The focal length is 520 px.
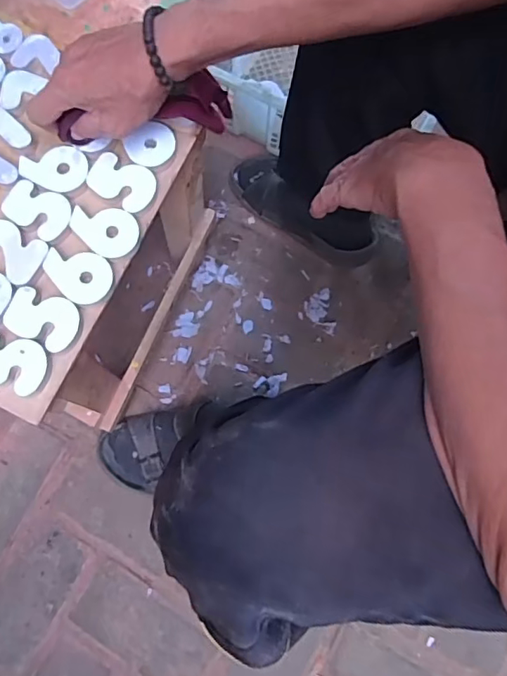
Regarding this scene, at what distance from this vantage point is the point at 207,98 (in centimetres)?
45.6

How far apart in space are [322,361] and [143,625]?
0.438 m

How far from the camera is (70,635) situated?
71.8 cm

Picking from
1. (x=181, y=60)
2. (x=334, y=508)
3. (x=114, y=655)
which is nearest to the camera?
(x=334, y=508)

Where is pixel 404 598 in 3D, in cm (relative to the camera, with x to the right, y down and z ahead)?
(6.9, 12.2, 27.7)

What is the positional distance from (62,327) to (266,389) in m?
0.428

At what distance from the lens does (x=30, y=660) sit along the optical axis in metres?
0.711

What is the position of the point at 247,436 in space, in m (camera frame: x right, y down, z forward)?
(-0.005, 0.049, 0.280)

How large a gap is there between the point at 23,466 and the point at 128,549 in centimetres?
18.9

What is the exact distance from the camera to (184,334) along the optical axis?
2.609 ft

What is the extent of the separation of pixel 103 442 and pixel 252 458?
1.733ft

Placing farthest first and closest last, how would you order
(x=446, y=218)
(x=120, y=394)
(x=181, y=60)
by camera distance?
(x=120, y=394) > (x=181, y=60) > (x=446, y=218)

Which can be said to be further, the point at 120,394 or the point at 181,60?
the point at 120,394

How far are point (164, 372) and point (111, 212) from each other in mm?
383

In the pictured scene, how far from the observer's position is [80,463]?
29.52 inches

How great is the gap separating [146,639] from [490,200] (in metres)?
0.691

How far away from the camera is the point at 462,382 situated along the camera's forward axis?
28.4 centimetres

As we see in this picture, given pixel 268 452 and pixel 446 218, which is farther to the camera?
pixel 446 218

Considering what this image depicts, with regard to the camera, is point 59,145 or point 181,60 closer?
point 181,60

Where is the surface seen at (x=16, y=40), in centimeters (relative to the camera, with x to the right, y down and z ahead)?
(-23.6, -29.7, 46.2)

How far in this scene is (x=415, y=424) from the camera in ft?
1.010

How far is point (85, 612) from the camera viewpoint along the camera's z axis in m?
0.725

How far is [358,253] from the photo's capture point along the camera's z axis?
0.744 m
